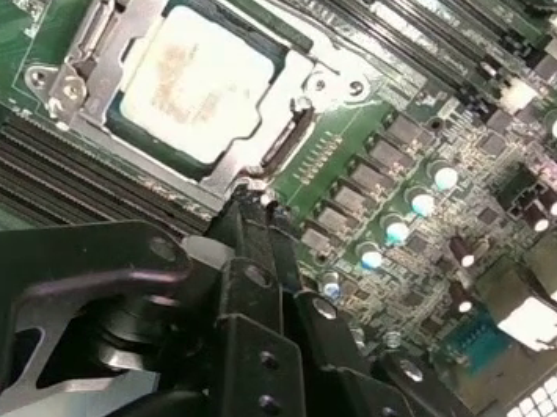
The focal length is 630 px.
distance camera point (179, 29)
About 20.0 centimetres.
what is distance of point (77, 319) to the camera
About 10.2 centimetres.
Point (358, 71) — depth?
About 21.7 centimetres.
